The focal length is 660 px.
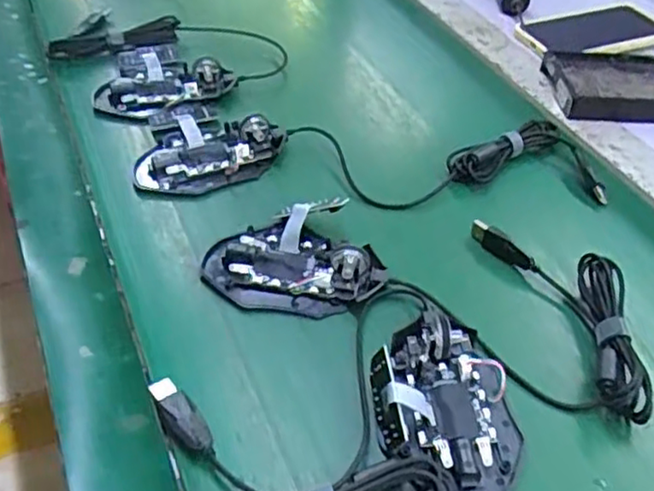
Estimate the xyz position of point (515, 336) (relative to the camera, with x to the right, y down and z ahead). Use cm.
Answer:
(12.0, 5.8, 41.8)

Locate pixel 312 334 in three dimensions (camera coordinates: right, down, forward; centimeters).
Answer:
(-0.9, 5.5, 41.3)

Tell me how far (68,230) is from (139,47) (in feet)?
0.76

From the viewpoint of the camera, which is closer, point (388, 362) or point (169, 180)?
point (388, 362)

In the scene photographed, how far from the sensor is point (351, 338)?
16.12 inches

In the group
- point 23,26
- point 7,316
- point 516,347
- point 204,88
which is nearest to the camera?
point 516,347

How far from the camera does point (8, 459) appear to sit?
1.11 meters

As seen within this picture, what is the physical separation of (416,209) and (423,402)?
0.17 meters

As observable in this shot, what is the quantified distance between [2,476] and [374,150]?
888 millimetres

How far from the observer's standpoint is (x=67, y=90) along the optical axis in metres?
0.58

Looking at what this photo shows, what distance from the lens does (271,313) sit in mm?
420

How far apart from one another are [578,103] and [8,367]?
1.08 metres

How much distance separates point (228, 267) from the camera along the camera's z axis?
43.2cm

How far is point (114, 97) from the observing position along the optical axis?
0.57 m

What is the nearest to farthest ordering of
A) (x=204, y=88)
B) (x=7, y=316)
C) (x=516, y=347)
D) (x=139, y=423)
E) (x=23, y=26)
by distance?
1. (x=139, y=423)
2. (x=516, y=347)
3. (x=204, y=88)
4. (x=23, y=26)
5. (x=7, y=316)

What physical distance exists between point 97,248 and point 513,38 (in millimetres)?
482

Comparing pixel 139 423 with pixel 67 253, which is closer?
pixel 139 423

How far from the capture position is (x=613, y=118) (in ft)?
1.93

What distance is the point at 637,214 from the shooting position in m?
0.50

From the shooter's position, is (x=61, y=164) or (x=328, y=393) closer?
(x=328, y=393)

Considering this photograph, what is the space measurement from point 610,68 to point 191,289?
471mm

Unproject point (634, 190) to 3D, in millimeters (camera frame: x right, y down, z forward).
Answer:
(244, -44, 515)

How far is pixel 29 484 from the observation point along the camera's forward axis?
42.36 inches
